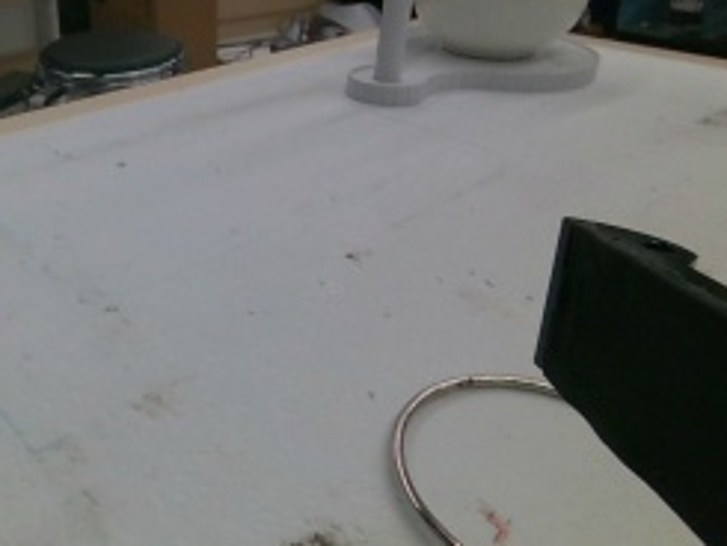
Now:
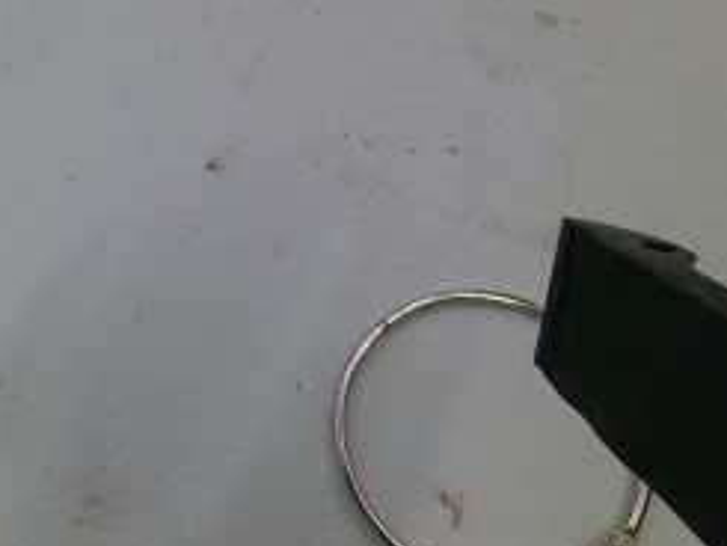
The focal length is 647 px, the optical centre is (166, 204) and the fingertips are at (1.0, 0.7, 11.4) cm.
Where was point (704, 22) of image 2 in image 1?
out of view
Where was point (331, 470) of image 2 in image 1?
[383, 457]
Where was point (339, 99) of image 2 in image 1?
[474, 254]
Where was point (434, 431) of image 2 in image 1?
[494, 466]
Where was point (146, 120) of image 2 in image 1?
[309, 221]
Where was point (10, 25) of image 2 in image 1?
[230, 154]
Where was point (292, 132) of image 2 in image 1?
[426, 258]
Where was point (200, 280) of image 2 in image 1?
[312, 309]
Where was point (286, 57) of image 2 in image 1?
[436, 223]
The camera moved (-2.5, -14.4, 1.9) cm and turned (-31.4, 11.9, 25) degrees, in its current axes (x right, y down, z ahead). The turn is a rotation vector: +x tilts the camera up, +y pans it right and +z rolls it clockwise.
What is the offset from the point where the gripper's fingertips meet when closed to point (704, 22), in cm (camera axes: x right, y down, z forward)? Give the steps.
Match in image 1: out of view, so can't triangulate
Depth ≈ 24.4 cm
Right of the camera ≈ 20.6 cm
Down from the camera ≈ -7.0 cm
Offset = (right, down, depth) - fingertips = (20.6, -7.0, 24.4) - (1.0, 0.7, 11.4) = (19.6, -7.7, 13.0) cm
If I closed now, would that point be between the fingertips? no
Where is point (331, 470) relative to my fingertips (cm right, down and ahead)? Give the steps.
Match in image 1: (383, 457)
Lens distortion: small
With the camera's turn undone = (383, 457) rotated by (31.4, -11.9, -25) degrees = (243, 17)
Shift in y = 17 - 470 = -453 px
Pixels from centre = 17 - 204 = -187 px
Depth = (focal length · move down - pixels from centre · move ahead) / shift = (647 · (-14.4) - (-187) · 1.9) / (-453) = (-9316.8 - (-355.3)) / (-453) = -8961.5 / (-453) = 19.8 cm
Right of the camera = (x - centre x) · depth / focal length = (331 - 166) · 19.8 / 647 = 5.0 cm
Down from the camera = (y - centre y) · depth / focal length = (470 - 204) · 19.8 / 647 = 8.1 cm
Offset = (right, down, depth) - fingertips = (5.0, 8.1, 19.8) - (1.0, 0.7, 11.4) = (4.0, 7.4, 8.4) cm
If I closed now, would that point be between the fingertips? no
